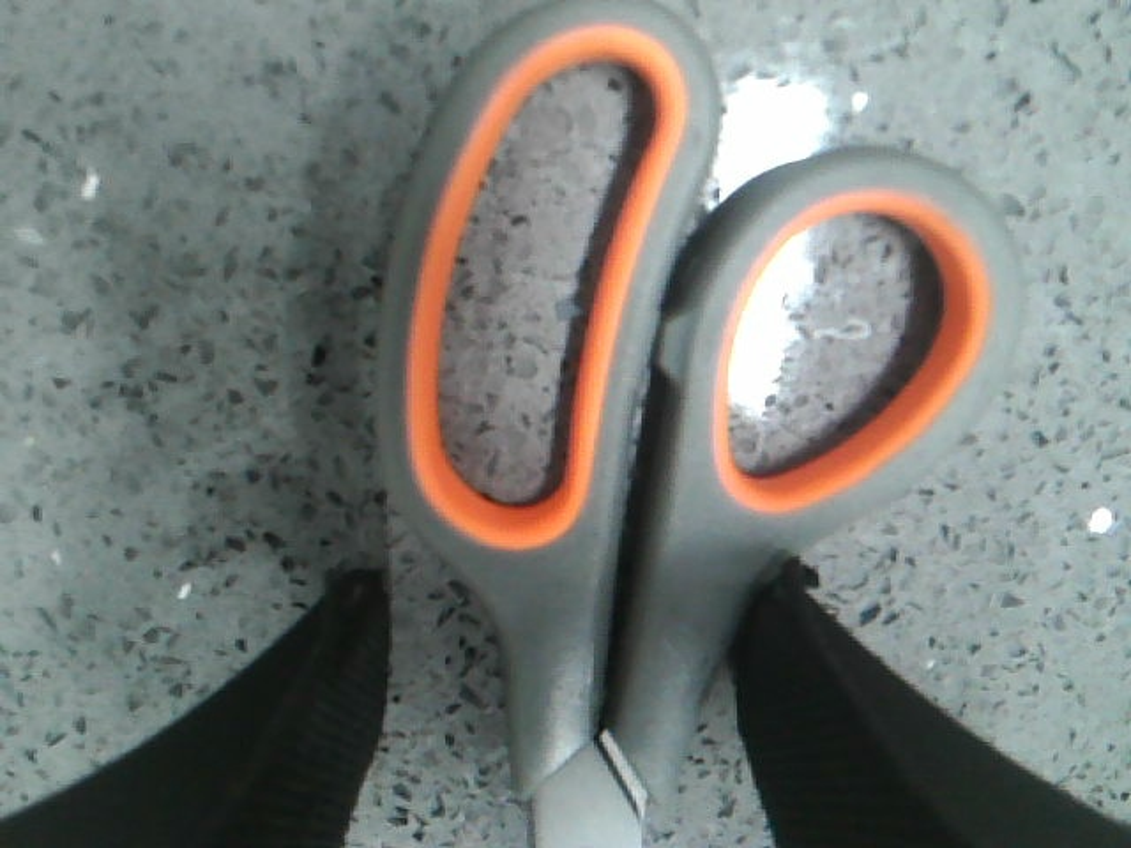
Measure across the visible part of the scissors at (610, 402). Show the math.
Physical span ≈ 6.7 cm
Opposite edges: (397, 234), (798, 550)
Span in pixels = √((798 - 397)² + (550 - 234)²) = 511 px
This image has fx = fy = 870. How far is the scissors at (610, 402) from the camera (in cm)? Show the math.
Distance from the camera = focal length · physical span / span in pixels = 870 · 6.7 / 511 = 11.4 cm
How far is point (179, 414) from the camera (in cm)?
12.2
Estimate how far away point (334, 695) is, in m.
0.090
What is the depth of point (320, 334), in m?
0.120
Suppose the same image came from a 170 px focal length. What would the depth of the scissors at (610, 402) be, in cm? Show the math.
Distance from the camera = focal length · physical span / span in pixels = 170 · 6.7 / 511 = 2.2 cm
